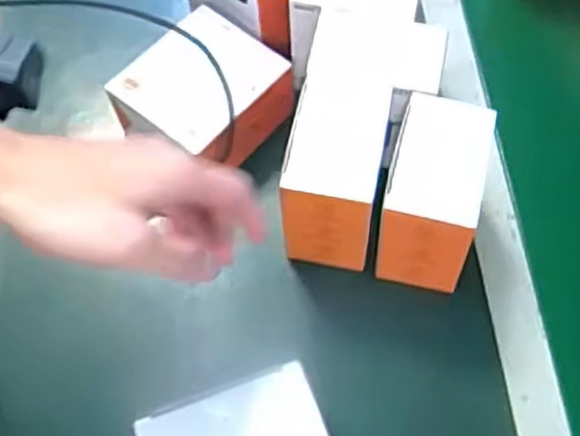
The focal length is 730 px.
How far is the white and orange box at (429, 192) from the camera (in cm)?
54.6
